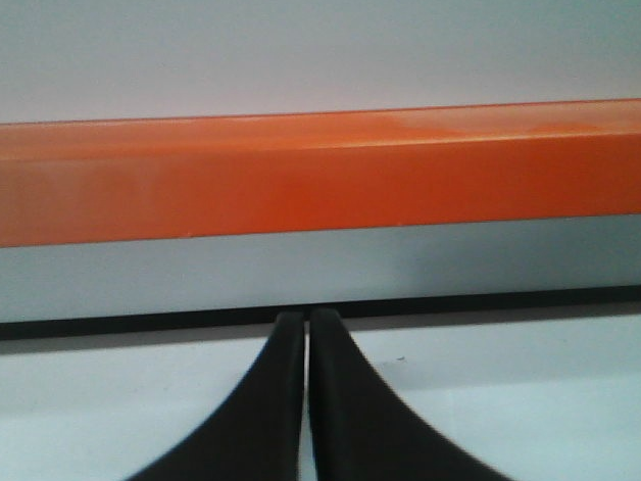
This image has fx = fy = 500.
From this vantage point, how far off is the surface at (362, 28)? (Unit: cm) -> 13.1 centimetres.
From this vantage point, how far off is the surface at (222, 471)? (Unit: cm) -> 6.1 centimetres.
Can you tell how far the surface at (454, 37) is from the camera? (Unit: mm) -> 134 millimetres.
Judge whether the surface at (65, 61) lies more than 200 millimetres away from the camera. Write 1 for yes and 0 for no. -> 0
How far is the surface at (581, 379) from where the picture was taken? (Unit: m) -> 0.157 metres.
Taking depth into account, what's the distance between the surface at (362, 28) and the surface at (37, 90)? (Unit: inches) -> 3.4 inches.
